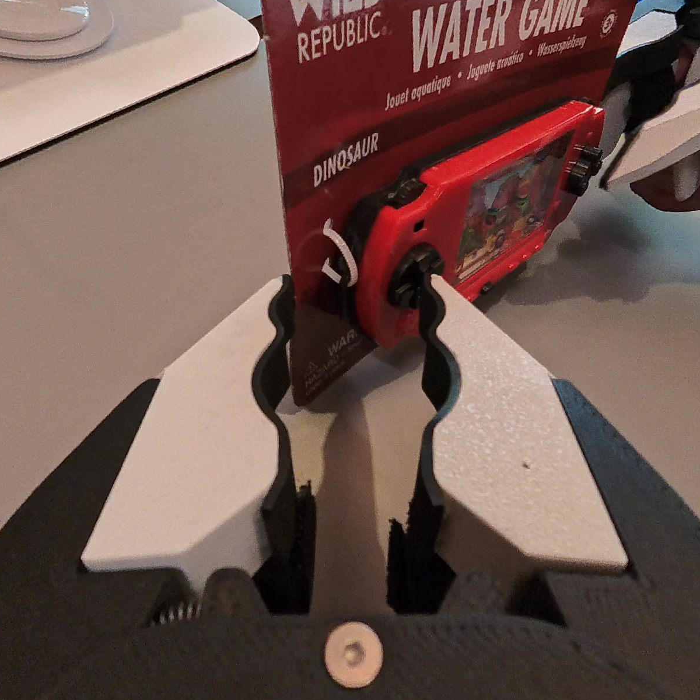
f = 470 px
[request] Please report the distance between the lens and pixel x=170, y=105.
[reply] About 10.0 in
[request] Estimate how far from the lens pixel x=300, y=430 is.
[reply] About 7.2 in
[request] Is pixel x=508, y=577 out past 1 in from the camera? True or false?
[reply] True
[request] delta depth pixel x=157, y=350 vs pixel x=272, y=62?
[reply] About 3.5 in
